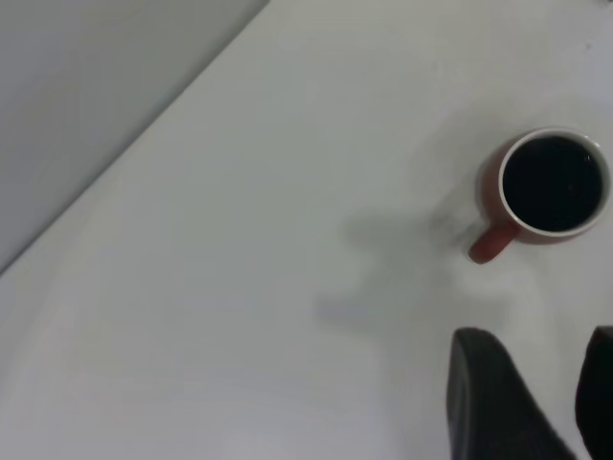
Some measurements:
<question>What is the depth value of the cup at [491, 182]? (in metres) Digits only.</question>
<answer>0.486</answer>
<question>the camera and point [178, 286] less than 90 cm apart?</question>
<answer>yes</answer>
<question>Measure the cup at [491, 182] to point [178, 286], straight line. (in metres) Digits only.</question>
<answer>0.317</answer>
